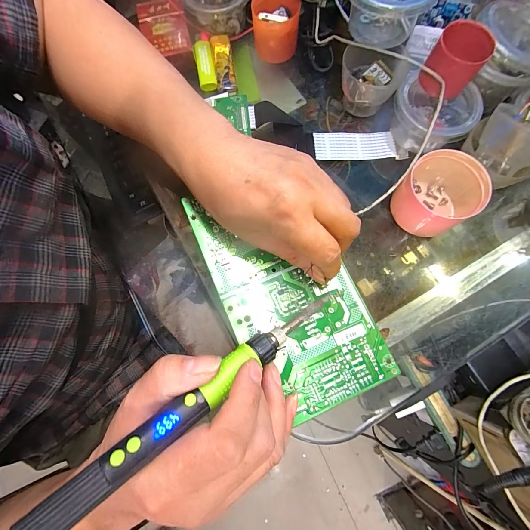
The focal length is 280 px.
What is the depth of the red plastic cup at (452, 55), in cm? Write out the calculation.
Endpoints: (483, 25), (425, 92)
Actual span ≈ 8.1 cm
Span in pixels = sqrt((483 - 425)^2 + (92 - 25)^2) = 89 px
Depth = focal length * actual span / span in pixels = 280 * 8.1 / 89 = 25.5 cm
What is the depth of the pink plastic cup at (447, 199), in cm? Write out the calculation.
Endpoints: (392, 216), (484, 167)
Actual span ≈ 9.6 cm
Span in pixels = sqrt((484 - 392)^2 + (216 - 167)^2) = 104 px
Depth = focal length * actual span / span in pixels = 280 * 9.6 / 104 = 25.8 cm
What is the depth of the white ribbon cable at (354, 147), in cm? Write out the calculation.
Endpoints: (314, 147), (395, 145)
Actual span ≈ 8.7 cm
Span in pixels = sqrt((395 - 314)^2 + (147 - 145)^2) = 81 px
Depth = focal length * actual span / span in pixels = 280 * 8.7 / 81 = 30.1 cm
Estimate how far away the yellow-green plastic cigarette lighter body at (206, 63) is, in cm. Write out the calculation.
Endpoints: (200, 40), (210, 92)
Actual span ≈ 6.1 cm
Span in pixels = sqrt((210 - 200)^2 + (92 - 40)^2) = 53 px
Depth = focal length * actual span / span in pixels = 280 * 6.1 / 53 = 32.2 cm
